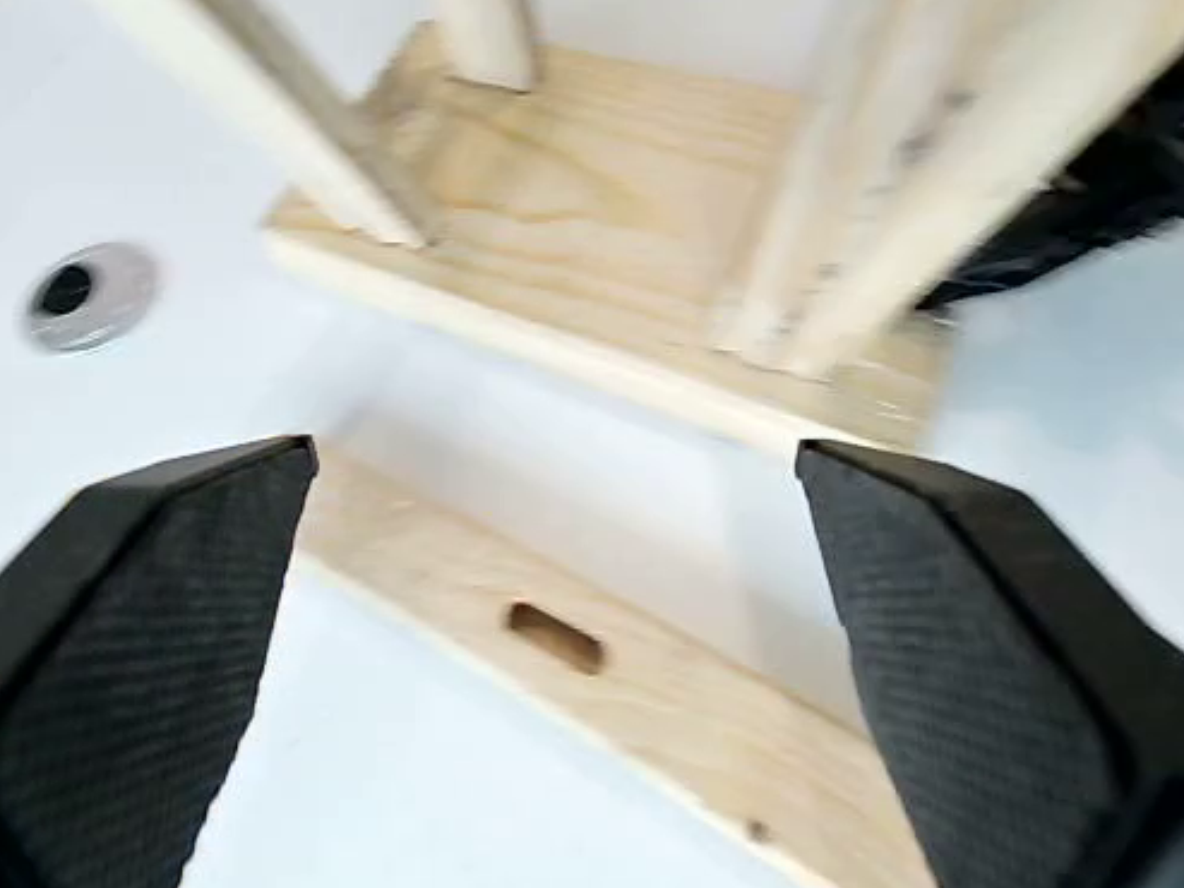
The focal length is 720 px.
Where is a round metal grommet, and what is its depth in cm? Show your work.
Position in the image: (94, 291)
Endpoints: (42, 347), (139, 250)
Apparent size = sqrt((139 - 42)^2 + (347 - 250)^2) = 137 px
Actual size ≈ 5.0 cm
Distance = focal length * actual size / apparent size = 720 * 5.0 / 137 = 26.3 cm
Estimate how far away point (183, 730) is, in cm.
6.8
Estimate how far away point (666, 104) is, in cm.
26.2
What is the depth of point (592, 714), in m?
0.172
